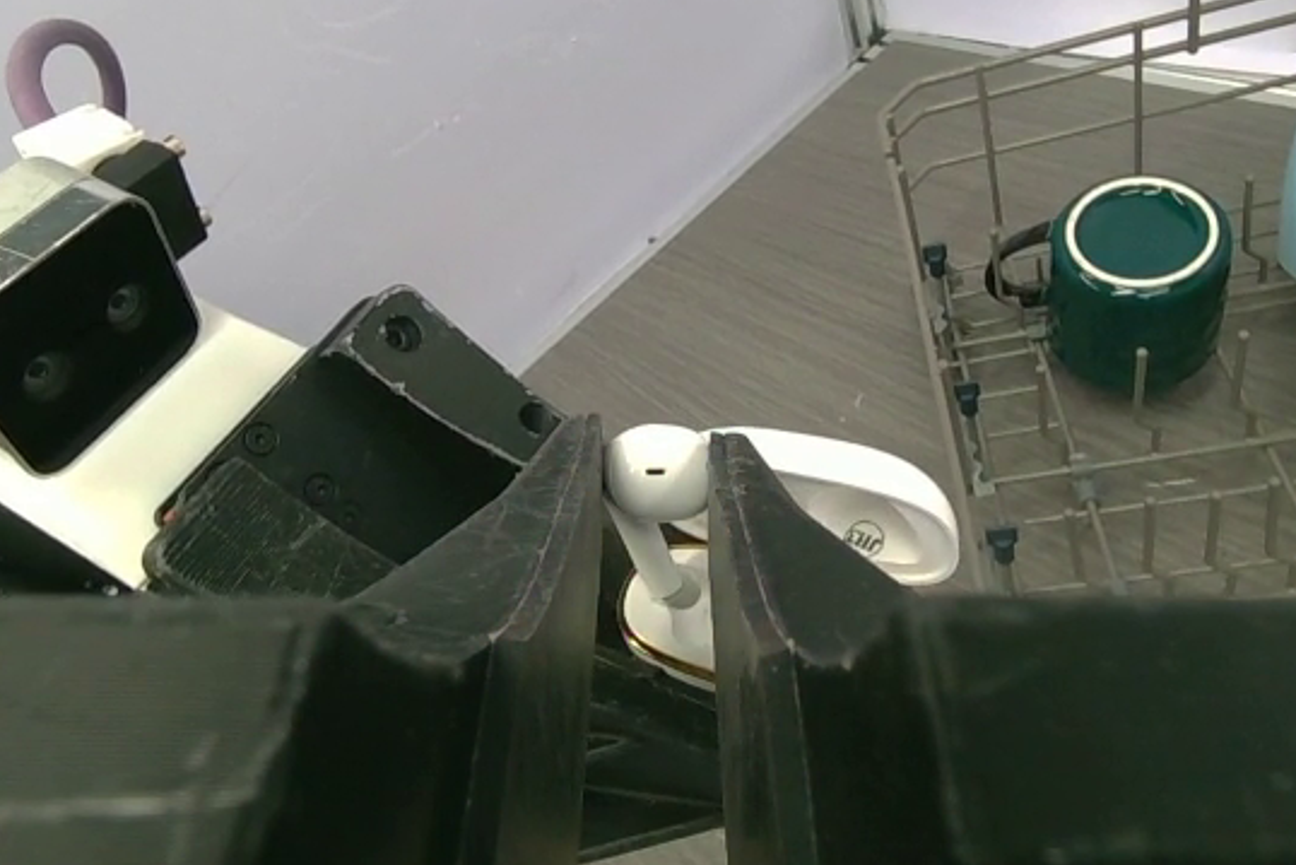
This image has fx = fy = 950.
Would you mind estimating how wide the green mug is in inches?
The green mug is roughly 4.3 inches across.
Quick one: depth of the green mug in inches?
In camera coordinates, the green mug has a depth of 17.9 inches.
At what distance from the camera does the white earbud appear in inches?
Seen from the camera, the white earbud lies at a depth of 5.7 inches.
